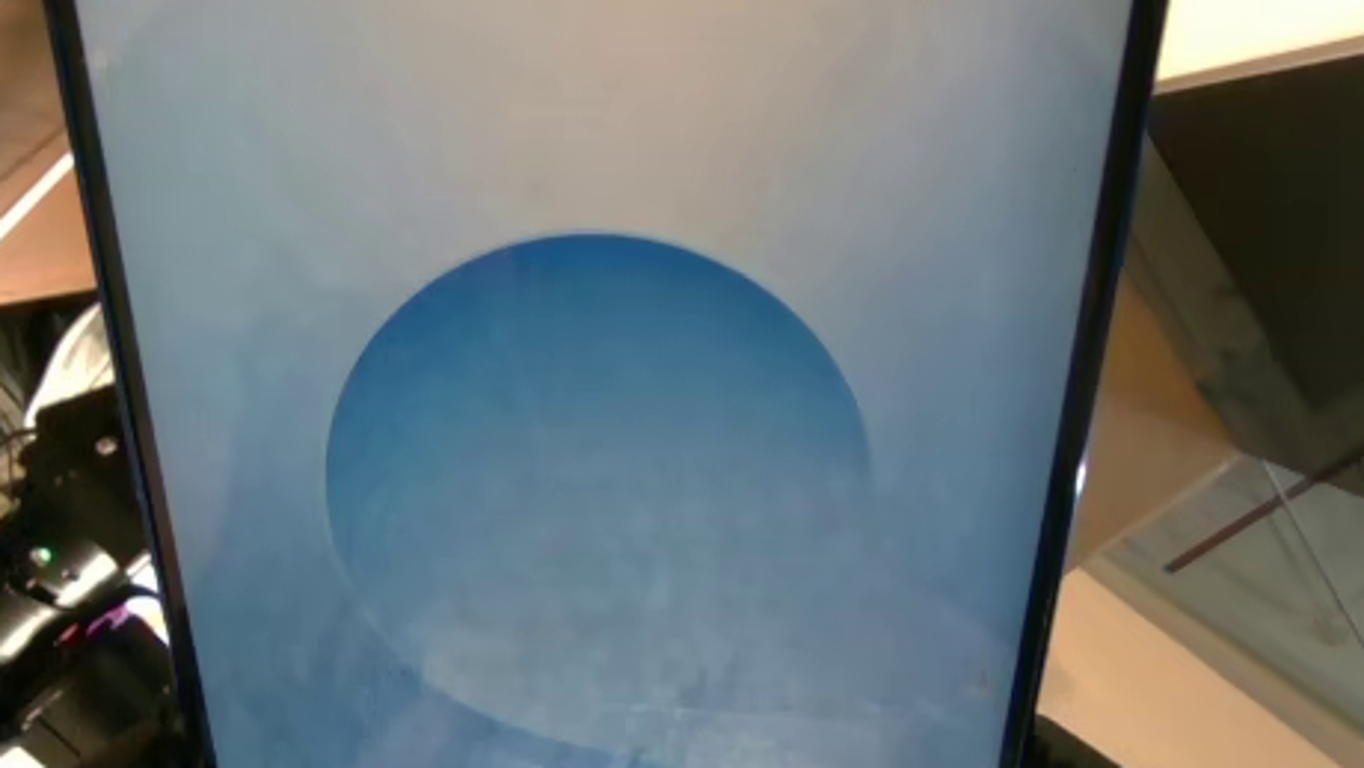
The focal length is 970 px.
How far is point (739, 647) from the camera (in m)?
0.087
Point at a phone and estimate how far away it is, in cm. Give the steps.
Position in the image: (606, 182)
Edge pixels: (131, 421), (1086, 421)
Apparent span = 1086 - 131 = 955 px
Actual span ~ 8.0 cm
Distance = focal length * actual span / apparent span = 970 * 8.0 / 955 = 8.1 cm
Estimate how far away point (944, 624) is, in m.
0.086
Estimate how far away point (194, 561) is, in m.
0.085
